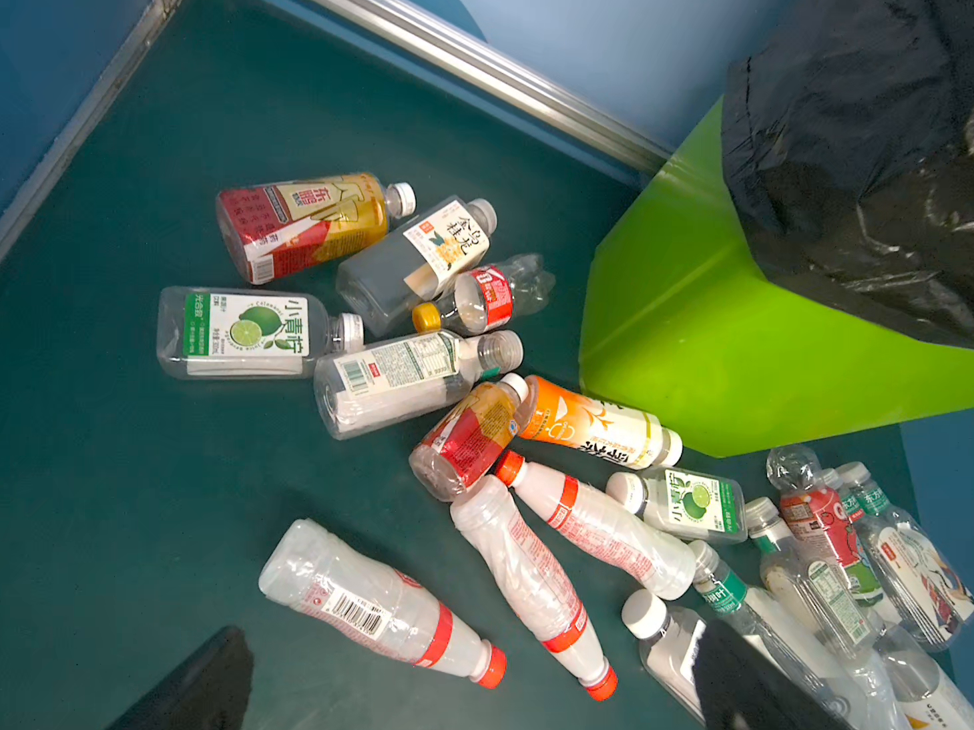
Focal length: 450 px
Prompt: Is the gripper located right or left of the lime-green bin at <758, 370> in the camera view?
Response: left

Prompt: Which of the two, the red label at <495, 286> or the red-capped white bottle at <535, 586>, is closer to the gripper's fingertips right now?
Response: red-capped white bottle

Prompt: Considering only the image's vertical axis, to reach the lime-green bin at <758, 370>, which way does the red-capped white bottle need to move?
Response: up

